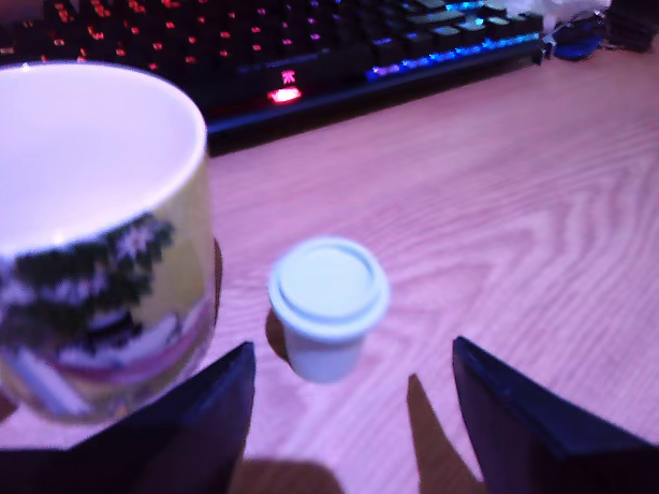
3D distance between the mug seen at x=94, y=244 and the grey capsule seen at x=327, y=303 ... 0.064m
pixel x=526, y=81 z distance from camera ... 0.353m
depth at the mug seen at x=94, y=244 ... 0.100m
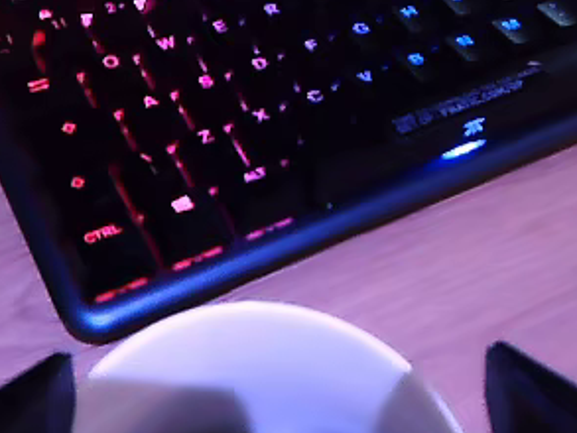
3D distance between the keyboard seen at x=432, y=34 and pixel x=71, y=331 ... 0.150m
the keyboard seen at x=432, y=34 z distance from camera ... 0.294m
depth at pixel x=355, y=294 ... 0.281m
